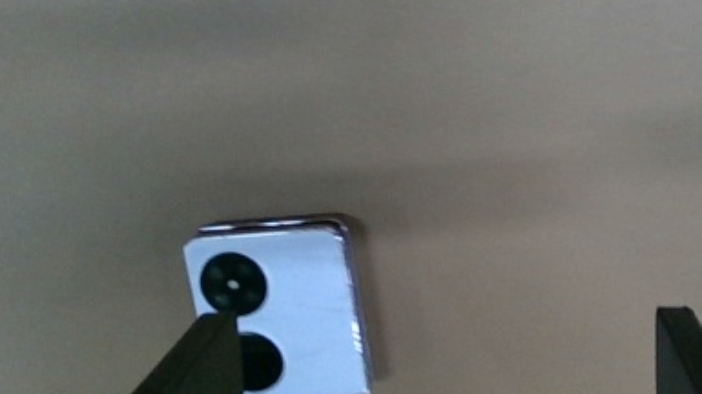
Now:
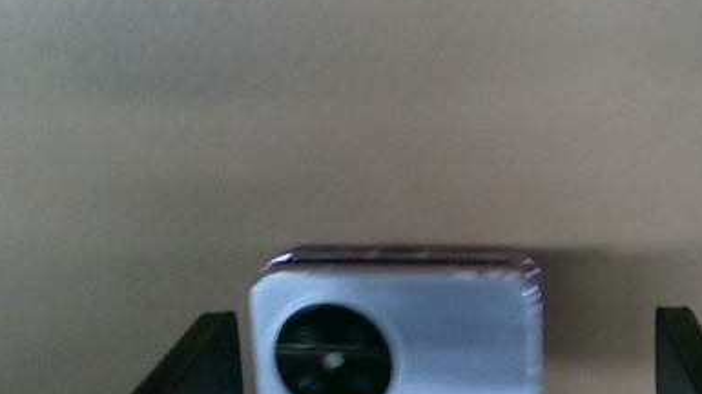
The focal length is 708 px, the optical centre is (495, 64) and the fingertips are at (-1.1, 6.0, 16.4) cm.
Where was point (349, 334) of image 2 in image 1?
[239, 268]
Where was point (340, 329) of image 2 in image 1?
[234, 266]
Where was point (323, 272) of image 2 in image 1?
[225, 235]
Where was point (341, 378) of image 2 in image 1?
[240, 294]
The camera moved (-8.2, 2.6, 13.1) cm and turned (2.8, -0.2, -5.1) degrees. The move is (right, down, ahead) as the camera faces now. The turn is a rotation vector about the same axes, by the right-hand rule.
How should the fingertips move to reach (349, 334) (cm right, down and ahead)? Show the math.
Same point in image 1: (239, 268)
Lens distortion: small
With the camera's turn undone = (239, 268) rotated by (-2.8, 0.2, 5.1) degrees = (219, 282)
Parallax in x = 219 - 349 = -130 px
Pixels from centre = 219 - 495 = -276 px
Depth = (focal length * move right - pixels from centre * move ahead) / parallax = (708 * (-8.2) - (-276) * 13.1) / (-130) = (-5805.6 - (-3615.6)) / (-130) = -2190 / (-130) = 16.8 cm
Right of the camera = (x - centre x) * depth / focal length = (349 - 495) * 16.8 / 708 = -3.5 cm
Down from the camera = (y - centre y) * depth / focal length = (334 - 64) * 16.8 / 708 = 6.4 cm
Offset = (right, down, depth) - fingertips = (-3.5, 6.4, 16.8) - (-1.1, 6.0, 16.4) = (-2.4, 0.4, 0.4) cm
Is that point where the fingertips would close? maybe
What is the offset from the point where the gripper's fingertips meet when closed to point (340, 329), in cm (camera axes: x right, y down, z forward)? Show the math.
Same point in image 1: (234, 266)
Lens distortion: small
With the camera's turn undone = (234, 266) rotated by (-2.8, 0.2, 5.1) degrees = (214, 279)
Parallax in x = 214 - 340 = -126 px
Pixels from centre = 214 - 495 = -281 px
Depth = (focal length * move right - pixels from centre * move ahead) / parallax = (708 * (-8.2) - (-281) * 13.1) / (-126) = (-5805.6 - (-3681.1)) / (-126) = -2124.5 / (-126) = 16.9 cm
Right of the camera = (x - centre x) * depth / focal length = (340 - 495) * 16.9 / 708 = -3.7 cm
Down from the camera = (y - centre y) * depth / focal length = (329 - 64) * 16.9 / 708 = 6.3 cm
Offset = (right, down, depth) - fingertips = (-3.7, 6.3, 16.9) - (-1.1, 6.0, 16.4) = (-2.6, 0.3, 0.5) cm
Is that point where the fingertips would close? maybe
